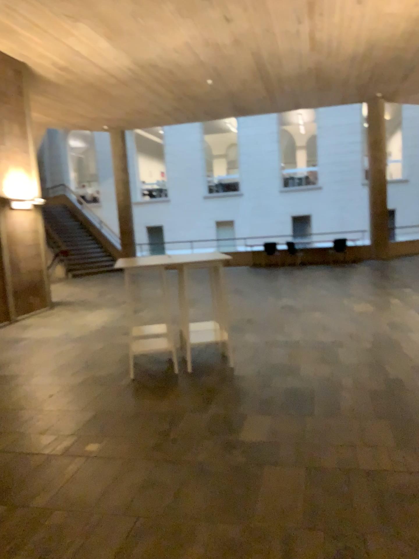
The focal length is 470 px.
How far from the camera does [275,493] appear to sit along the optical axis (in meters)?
2.66

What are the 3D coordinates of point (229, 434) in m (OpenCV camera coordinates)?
(0.14, 1.14, 3.42)

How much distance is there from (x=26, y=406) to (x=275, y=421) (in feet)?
7.39

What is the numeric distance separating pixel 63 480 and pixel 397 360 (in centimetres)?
335

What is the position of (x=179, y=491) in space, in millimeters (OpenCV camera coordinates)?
(-183, 1244, 2742)

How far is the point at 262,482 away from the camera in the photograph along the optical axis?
277 cm

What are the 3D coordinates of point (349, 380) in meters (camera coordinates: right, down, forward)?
(1.27, 0.94, 4.32)

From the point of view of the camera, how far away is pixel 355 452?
3.05m

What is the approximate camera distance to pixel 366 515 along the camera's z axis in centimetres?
243

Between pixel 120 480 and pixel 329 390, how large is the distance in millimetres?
2010

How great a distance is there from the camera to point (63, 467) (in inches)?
123

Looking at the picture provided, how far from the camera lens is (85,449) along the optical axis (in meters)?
3.34

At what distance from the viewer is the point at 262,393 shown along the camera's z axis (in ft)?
13.6

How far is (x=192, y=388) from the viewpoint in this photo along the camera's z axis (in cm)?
437

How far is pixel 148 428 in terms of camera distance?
362cm
